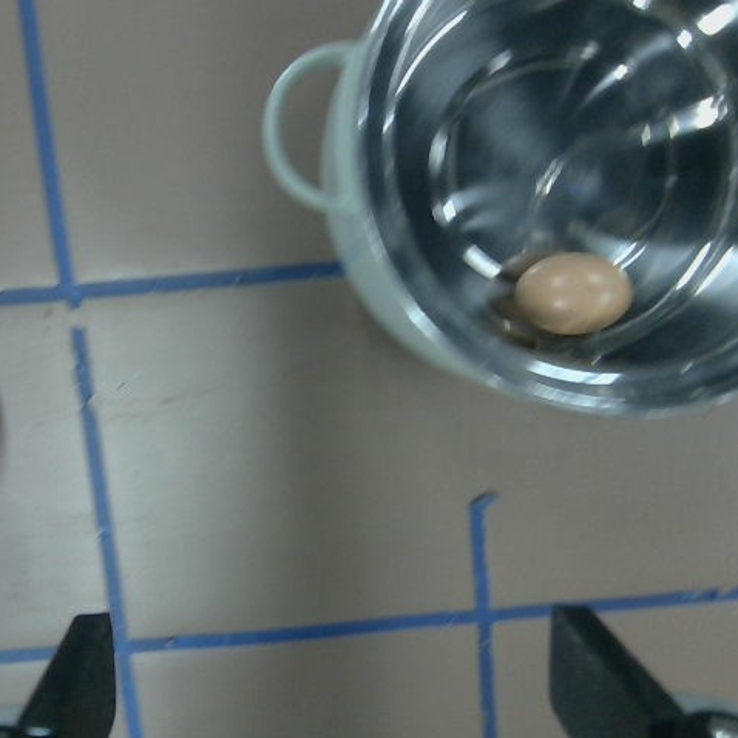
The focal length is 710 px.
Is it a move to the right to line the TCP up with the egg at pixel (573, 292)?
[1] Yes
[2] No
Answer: [1] Yes
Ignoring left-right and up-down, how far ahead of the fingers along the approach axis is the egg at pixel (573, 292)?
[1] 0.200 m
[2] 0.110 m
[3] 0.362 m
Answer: [1] 0.200 m
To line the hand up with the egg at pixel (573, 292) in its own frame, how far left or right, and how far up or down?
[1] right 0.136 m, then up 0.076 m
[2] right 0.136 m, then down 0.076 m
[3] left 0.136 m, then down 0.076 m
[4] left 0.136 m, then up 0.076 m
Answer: [1] right 0.136 m, then up 0.076 m
